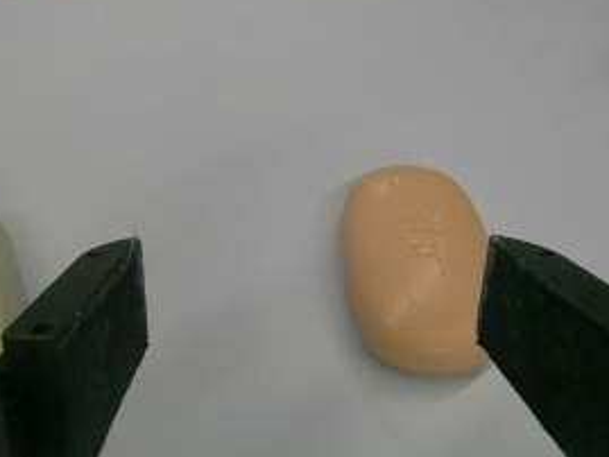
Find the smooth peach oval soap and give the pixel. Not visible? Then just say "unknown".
413,268
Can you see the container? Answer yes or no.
No.
